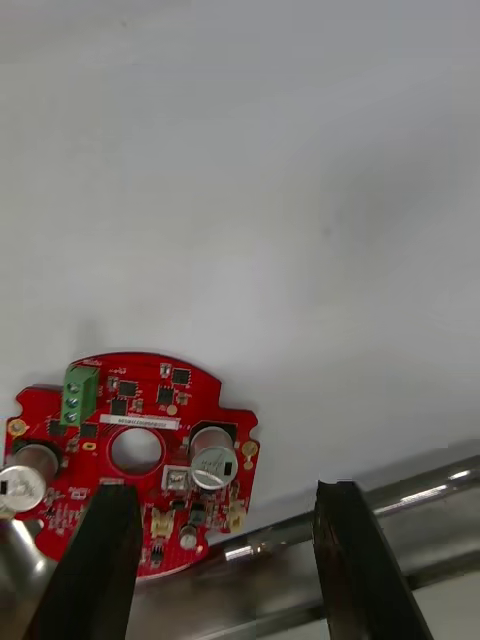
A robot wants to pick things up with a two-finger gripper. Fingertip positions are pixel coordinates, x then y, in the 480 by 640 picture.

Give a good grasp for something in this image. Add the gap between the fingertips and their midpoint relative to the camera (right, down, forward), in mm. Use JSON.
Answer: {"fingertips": [[157, 455], [262, 444]], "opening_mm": 38, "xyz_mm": [-7, 50, 140]}

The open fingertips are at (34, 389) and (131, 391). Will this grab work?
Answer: Yes

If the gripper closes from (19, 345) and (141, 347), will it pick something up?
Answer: No

